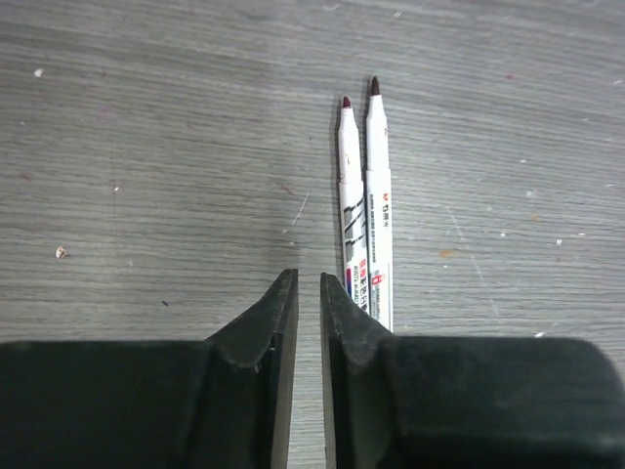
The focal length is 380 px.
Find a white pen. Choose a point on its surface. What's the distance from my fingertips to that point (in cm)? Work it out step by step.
Where the fingertips would meet: at (306, 279), depth ≈ 14.9 cm
White pen: at (350, 183), depth ≈ 16.3 cm
Ahead = object depth - fingertip depth = 16.3 - 14.9 = 1.4 cm
Right of the fingertips ≈ 1.8 cm
Down from the fingertips ≈ -3.9 cm
Total distance = √(ahead² + right² + down²) = √(1.4² + 1.8² + (-3.9)²) = 4.5 cm
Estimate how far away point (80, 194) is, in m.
0.144
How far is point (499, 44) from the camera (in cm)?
15.9
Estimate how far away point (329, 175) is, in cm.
16.1
